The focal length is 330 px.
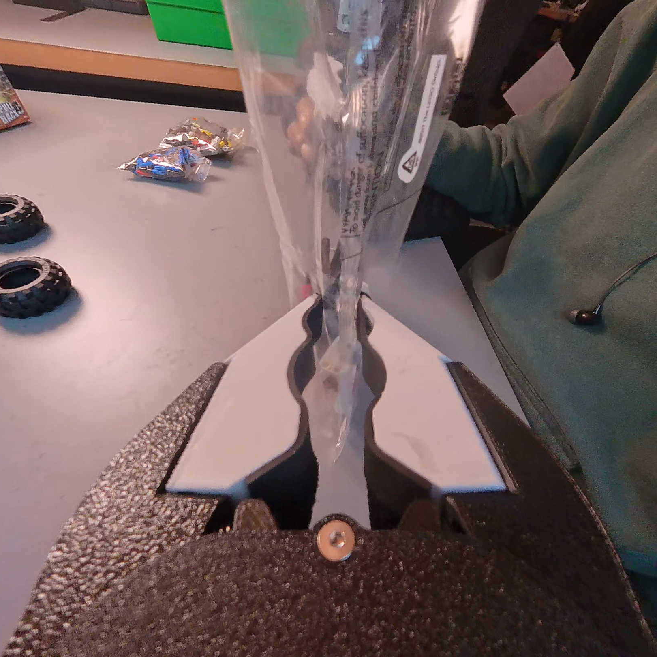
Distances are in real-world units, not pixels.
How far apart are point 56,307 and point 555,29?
406.4cm

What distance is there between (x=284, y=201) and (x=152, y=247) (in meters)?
0.271

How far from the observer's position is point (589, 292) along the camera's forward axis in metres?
0.236

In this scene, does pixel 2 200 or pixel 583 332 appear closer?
pixel 583 332

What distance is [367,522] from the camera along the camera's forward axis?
0.635ft

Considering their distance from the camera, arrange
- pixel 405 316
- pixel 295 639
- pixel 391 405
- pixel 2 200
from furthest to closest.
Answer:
pixel 2 200 → pixel 405 316 → pixel 391 405 → pixel 295 639

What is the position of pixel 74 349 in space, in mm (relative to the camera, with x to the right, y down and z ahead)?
(-191, 16, 258)

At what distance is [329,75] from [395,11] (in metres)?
0.022

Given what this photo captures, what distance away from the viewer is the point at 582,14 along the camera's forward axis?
4.231ft

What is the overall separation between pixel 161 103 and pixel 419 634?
795 millimetres

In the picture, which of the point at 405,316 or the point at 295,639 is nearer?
the point at 295,639

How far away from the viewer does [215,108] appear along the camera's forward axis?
628 mm

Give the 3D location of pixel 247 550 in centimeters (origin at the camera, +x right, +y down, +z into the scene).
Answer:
(-1.2, 3.5, 5.1)

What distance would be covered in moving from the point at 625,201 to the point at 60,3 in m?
1.073

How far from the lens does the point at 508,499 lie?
2.36 inches

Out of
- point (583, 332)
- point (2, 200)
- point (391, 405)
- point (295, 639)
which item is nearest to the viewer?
point (295, 639)

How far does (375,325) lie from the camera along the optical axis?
0.115m

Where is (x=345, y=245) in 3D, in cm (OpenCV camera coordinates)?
(0.7, -3.1, 12.2)

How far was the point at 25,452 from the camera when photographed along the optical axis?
0.682 ft

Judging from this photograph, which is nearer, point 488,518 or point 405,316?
point 488,518

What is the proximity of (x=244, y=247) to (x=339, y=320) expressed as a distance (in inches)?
9.88

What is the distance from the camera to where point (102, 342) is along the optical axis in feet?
0.870

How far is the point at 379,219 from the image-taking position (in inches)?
4.77
